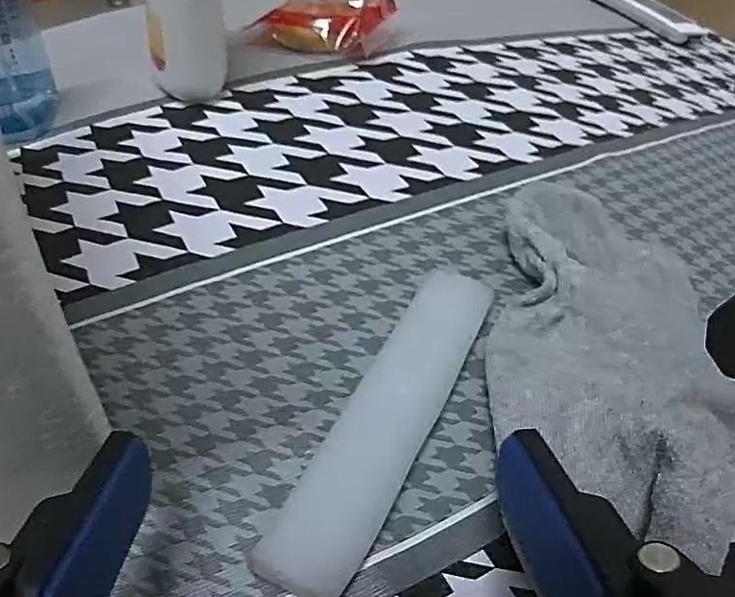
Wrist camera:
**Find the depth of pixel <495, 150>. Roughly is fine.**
246mm.

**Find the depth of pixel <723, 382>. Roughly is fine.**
148mm.

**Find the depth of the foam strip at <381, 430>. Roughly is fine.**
138mm.

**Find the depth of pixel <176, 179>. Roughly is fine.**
217mm.

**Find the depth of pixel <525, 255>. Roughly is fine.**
187mm.

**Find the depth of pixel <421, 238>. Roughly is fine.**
203mm.

